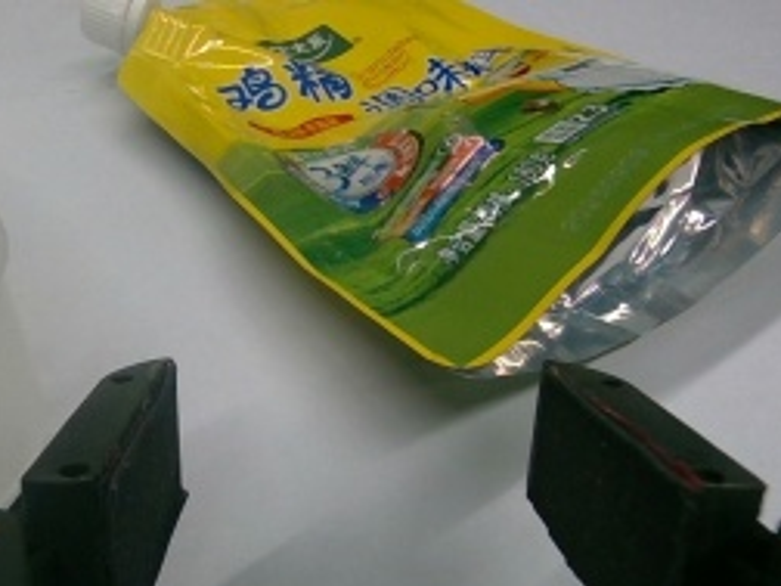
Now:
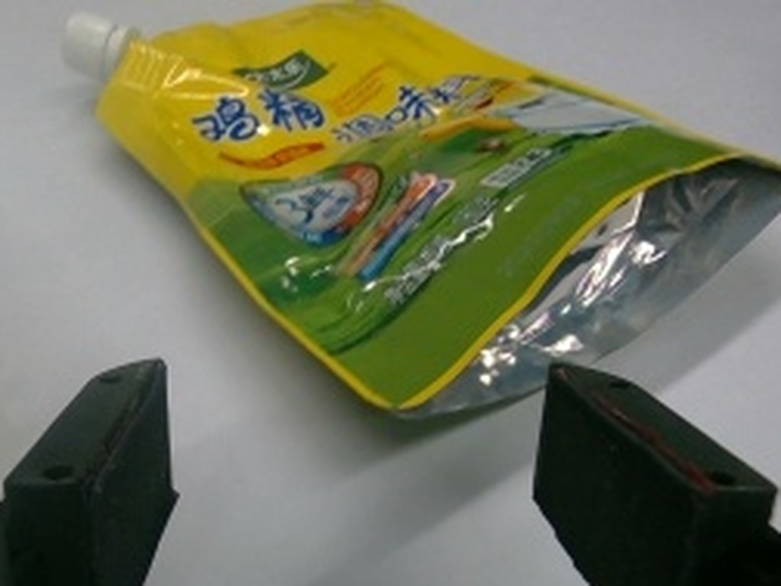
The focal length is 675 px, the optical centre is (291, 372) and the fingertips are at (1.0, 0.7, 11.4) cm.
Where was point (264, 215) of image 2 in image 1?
[301, 180]
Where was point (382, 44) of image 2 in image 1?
[407, 19]
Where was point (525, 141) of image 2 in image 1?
[577, 99]
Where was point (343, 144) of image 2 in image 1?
[373, 115]
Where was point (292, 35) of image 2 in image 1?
[314, 10]
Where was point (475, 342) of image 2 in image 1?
[543, 299]
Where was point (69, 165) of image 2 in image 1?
[90, 136]
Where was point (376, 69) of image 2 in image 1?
[403, 42]
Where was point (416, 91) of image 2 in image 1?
[446, 63]
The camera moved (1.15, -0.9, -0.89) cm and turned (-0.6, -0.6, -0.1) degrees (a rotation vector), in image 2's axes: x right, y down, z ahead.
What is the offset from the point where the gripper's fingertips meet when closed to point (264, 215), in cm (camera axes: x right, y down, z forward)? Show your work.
Same point in image 1: (301, 180)
Lens distortion: small
Without the rotation = (301, 180) rotated by (0.6, 0.6, 0.1) degrees = (308, 172)
Parallax in x = 308 - 264 = 44 px
Pixels from centre = 308 - 291 = 17 px
Depth = (focal length * move right - pixels from centre * move ahead) / parallax = (675 * 1.15 - 17 * (-0.89)) / 44 = (776.25 - (-15.13)) / 44 = 791.38 / 44 = 18.0 cm
Right of the camera = (x - centre x) * depth / focal length = (264 - 291) * 18.0 / 675 = -0.7 cm
Down from the camera = (y - centre y) * depth / focal length = (215 - 372) * 18.0 / 675 = -4.2 cm
Offset = (right, down, depth) - fingertips = (-0.7, -4.2, 18.0) - (1.0, 0.7, 11.4) = (-1.7, -4.9, 6.6) cm
If I closed now, would that point be between the fingertips? no
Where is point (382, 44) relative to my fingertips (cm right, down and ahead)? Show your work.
Same point in image 1: (407, 19)
Lens distortion: small
Without the rotation = (407, 19) rotated by (0.6, 0.6, 0.1) degrees = (416, 9)
Parallax in y = 9 - 44 = -35 px
Pixels from centre = 9 - 372 = -363 px
Depth = (focal length * move down - pixels from centre * move ahead) / parallax = (675 * (-0.9) - (-363) * (-0.89)) / (-35) = (-607.5 - 323.07) / (-35) = -930.57 / (-35) = 26.6 cm
Right of the camera = (x - centre x) * depth / focal length = (382 - 291) * 26.6 / 675 = 3.6 cm
Down from the camera = (y - centre y) * depth / focal length = (44 - 372) * 26.6 / 675 = -12.9 cm
Offset = (right, down, depth) - fingertips = (3.6, -12.9, 26.6) - (1.0, 0.7, 11.4) = (2.6, -13.6, 15.2) cm
If I closed now, would that point be between the fingertips? no
